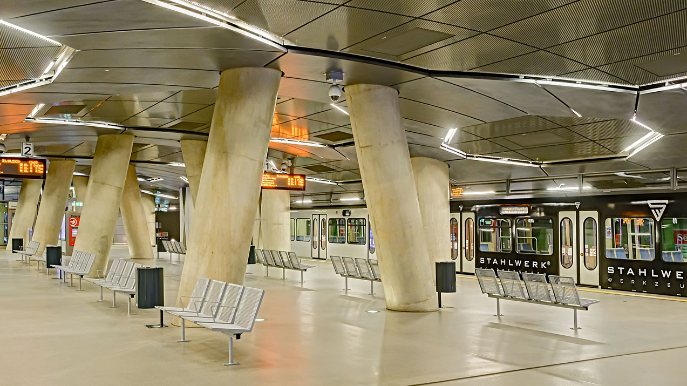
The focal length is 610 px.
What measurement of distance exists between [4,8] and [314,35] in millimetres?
3760

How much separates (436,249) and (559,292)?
6.39 metres

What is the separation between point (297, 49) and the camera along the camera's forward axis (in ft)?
30.3

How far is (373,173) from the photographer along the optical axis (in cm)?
1206

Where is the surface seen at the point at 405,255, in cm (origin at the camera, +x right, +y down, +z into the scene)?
(123, 124, 1211)

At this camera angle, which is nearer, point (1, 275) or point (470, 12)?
point (470, 12)

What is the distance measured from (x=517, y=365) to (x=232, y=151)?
557cm

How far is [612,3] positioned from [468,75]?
3.35 m

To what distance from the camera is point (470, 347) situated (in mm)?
8321

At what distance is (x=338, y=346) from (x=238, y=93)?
177 inches

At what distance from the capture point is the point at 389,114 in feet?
39.0

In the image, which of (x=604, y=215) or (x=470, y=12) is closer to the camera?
(x=470, y=12)

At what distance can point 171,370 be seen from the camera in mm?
6638

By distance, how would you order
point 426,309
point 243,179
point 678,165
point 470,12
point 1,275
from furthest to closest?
point 1,275
point 678,165
point 426,309
point 243,179
point 470,12

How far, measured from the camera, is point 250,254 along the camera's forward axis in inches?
895

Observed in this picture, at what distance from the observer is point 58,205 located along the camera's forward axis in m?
25.6

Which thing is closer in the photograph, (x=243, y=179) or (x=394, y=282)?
(x=243, y=179)

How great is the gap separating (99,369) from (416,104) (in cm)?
809

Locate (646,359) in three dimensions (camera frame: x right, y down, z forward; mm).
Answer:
(3900, 2145, 7731)

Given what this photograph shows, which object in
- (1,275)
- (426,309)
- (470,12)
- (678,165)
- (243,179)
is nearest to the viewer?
(470,12)

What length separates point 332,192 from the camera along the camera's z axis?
2952 cm

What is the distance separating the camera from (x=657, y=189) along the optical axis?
1733cm

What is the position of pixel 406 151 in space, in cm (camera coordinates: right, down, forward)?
(126, -83, 1235)
